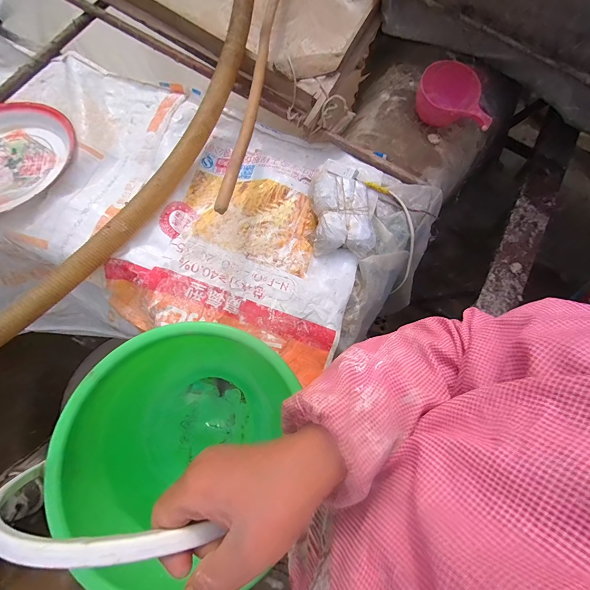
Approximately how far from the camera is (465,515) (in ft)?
0.511

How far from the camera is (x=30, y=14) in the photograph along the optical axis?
168.4 cm

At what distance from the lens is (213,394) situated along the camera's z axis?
1.694ft

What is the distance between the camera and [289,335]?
706 mm

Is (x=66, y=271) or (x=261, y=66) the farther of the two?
(x=261, y=66)

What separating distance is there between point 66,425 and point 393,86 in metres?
1.144

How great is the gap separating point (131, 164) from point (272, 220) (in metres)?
0.402

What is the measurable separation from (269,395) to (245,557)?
446 millimetres

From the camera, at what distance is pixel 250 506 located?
172 mm

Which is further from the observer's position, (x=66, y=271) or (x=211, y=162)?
(x=211, y=162)

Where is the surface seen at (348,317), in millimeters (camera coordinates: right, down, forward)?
(128, 55, 717)

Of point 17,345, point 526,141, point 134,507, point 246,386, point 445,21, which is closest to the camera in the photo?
point 134,507

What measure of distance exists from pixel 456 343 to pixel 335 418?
156 millimetres

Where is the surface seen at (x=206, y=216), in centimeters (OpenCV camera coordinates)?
(-21.3, -18.8, 72.0)

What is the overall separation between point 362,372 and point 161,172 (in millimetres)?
674

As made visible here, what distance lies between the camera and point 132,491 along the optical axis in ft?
1.456

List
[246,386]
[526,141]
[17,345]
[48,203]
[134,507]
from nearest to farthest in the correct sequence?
[134,507] → [246,386] → [48,203] → [17,345] → [526,141]

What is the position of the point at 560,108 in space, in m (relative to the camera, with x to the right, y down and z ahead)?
(0.799, -0.561, 0.906)

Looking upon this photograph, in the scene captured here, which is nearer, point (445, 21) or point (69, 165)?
point (69, 165)

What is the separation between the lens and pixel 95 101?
32.37 inches

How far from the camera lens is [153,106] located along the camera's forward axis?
0.842 meters

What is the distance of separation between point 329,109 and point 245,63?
0.852 feet

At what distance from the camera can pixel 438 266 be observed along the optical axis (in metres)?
1.469
